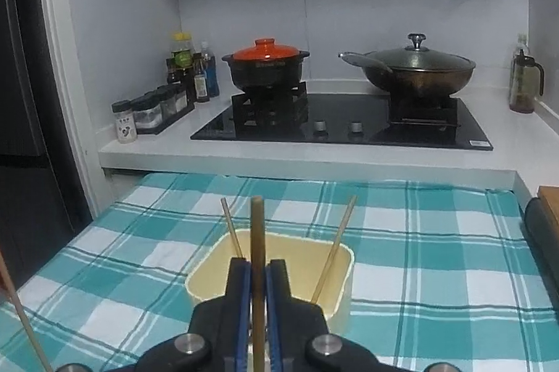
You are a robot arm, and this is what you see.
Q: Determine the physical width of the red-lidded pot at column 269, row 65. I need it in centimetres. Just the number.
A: 19.8
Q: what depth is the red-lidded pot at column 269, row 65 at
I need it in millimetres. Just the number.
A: 970
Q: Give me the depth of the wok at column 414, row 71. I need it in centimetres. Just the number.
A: 79.6
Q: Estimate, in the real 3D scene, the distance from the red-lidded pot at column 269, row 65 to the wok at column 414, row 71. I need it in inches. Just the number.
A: 14.7
